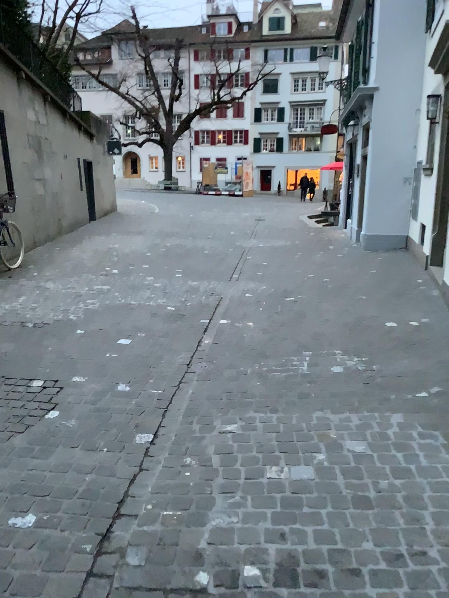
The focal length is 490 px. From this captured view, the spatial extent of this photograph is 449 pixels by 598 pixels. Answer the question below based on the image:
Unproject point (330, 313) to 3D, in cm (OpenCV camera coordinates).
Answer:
(101, 20, 470)

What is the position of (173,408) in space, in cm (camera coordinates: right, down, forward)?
(-30, 70, 298)

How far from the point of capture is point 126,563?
179 centimetres

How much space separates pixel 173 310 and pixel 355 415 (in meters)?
2.60

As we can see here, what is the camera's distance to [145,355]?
12.4ft

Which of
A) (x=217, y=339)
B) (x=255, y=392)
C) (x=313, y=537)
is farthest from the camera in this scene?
(x=217, y=339)

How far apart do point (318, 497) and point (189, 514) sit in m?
0.54

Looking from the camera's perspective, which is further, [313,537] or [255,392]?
[255,392]

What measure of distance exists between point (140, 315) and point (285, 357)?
1.72 meters

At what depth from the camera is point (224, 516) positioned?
200 cm

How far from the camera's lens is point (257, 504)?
6.76 feet

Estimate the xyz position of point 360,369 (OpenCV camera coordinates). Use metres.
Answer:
(0.94, 0.53, 3.40)

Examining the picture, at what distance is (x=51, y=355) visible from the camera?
3773 mm

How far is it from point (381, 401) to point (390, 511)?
3.28 feet

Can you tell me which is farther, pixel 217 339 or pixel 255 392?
pixel 217 339

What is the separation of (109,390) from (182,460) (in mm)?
961

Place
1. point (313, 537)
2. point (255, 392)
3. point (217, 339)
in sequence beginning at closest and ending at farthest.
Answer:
point (313, 537)
point (255, 392)
point (217, 339)

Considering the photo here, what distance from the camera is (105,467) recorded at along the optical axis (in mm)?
2365

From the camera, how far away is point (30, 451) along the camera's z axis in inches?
97.5

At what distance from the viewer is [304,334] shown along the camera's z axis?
4.17m

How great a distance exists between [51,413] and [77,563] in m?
1.21

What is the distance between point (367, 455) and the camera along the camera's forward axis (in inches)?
93.3
